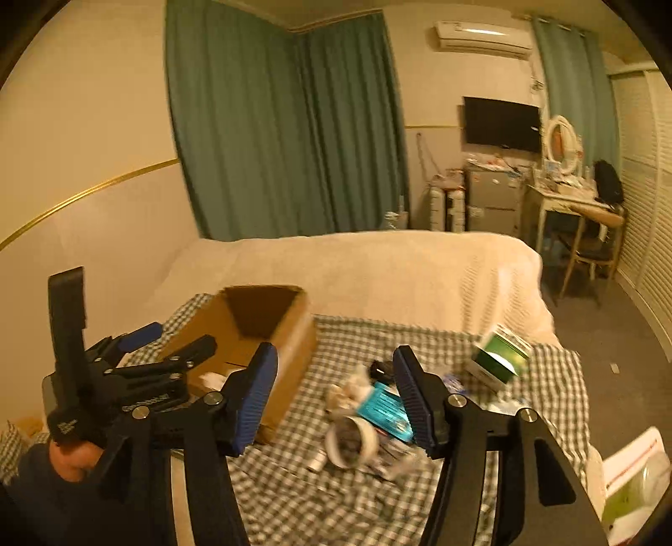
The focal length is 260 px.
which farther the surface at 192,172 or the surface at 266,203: the surface at 266,203
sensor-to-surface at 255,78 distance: 145 cm
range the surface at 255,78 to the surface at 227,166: 84 cm
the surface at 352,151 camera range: 228 cm
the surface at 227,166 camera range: 138 cm
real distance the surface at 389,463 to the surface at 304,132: 255 cm
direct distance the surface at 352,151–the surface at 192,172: 162 cm
